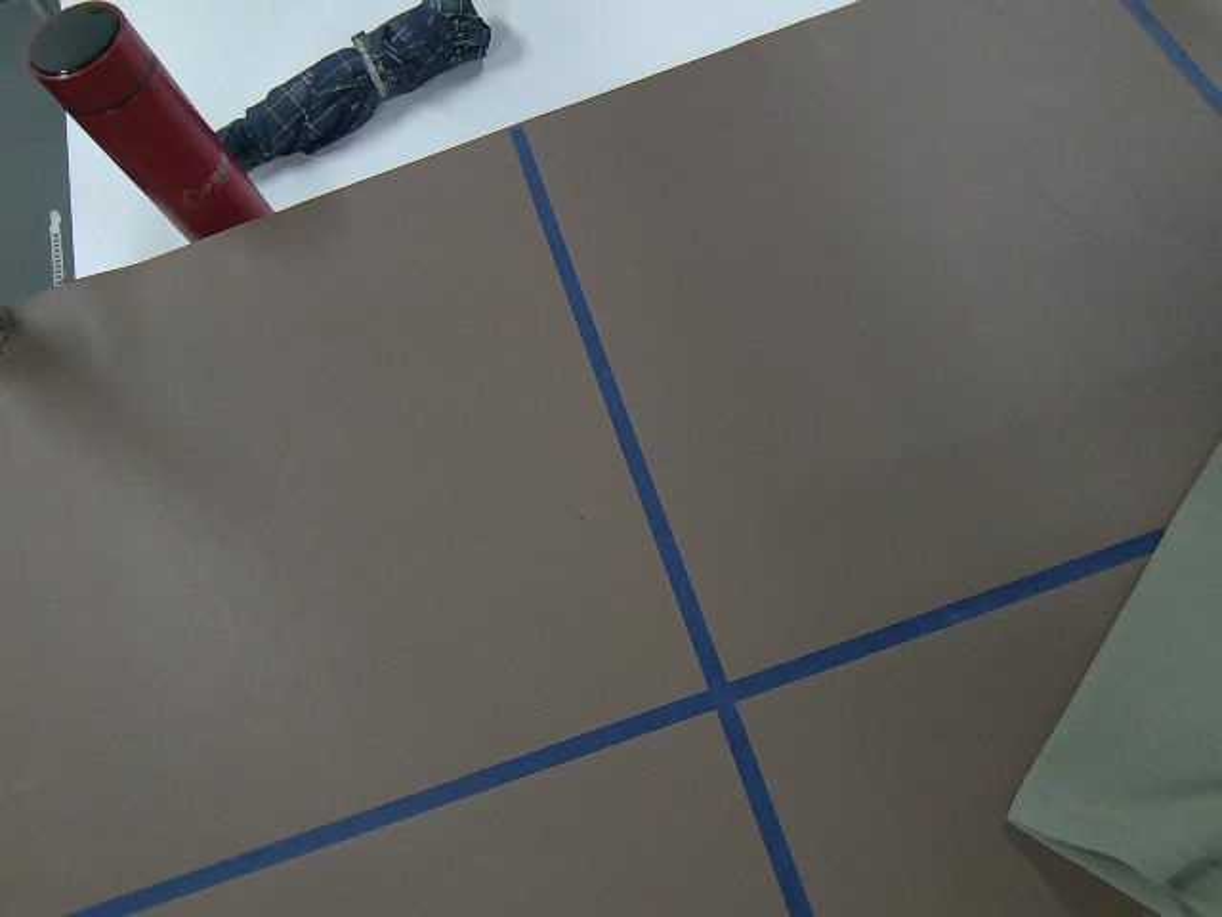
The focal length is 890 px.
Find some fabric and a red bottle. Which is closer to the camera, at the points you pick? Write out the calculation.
Fabric: pixel (1121, 791), depth ≈ 39.8 cm
Red bottle: pixel (86, 52), depth ≈ 51.5 cm
Compare the depths: 39.8 < 51.5
Closer to the camera: fabric
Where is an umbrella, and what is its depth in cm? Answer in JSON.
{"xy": [333, 96], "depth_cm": 73.0}
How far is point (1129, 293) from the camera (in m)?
0.49
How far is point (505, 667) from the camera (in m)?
0.46
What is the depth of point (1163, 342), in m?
0.48
